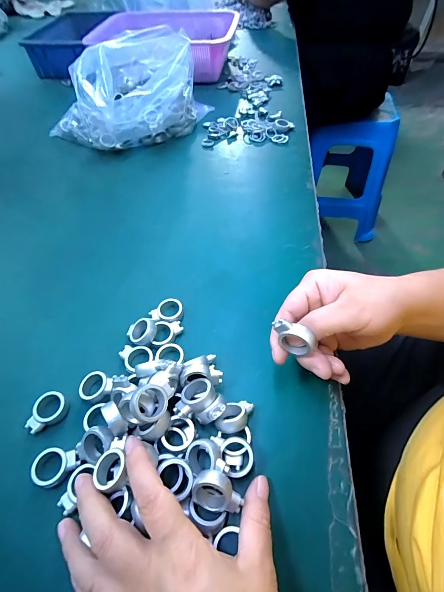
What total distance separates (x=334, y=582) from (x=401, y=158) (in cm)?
197.9

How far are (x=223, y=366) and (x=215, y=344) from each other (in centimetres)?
2.5

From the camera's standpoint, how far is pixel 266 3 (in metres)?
0.924

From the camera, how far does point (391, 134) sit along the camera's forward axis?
3.502 feet

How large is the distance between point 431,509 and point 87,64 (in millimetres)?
613

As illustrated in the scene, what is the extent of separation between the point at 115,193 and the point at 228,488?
402mm

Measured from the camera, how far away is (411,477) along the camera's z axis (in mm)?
247

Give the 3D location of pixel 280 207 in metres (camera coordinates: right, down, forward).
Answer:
(0.080, -0.123, 0.426)

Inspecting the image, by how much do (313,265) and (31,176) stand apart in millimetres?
466

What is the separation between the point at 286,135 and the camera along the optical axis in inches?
20.24

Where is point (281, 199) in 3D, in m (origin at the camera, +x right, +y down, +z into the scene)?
(0.084, -0.138, 0.439)

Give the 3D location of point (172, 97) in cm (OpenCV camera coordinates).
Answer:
(-8.2, -32.8, 50.8)

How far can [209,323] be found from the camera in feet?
1.019

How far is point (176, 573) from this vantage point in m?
0.162

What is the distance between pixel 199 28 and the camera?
747mm

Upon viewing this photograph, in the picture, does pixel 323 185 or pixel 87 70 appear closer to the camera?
pixel 87 70

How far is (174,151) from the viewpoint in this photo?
1.703 feet

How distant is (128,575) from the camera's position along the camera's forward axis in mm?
170

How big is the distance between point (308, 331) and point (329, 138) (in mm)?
1108

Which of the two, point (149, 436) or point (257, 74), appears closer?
point (149, 436)

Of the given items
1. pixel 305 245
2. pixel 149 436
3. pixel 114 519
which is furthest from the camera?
pixel 305 245

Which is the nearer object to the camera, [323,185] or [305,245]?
[305,245]

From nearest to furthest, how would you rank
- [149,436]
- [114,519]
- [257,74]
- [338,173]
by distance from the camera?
1. [114,519]
2. [149,436]
3. [257,74]
4. [338,173]
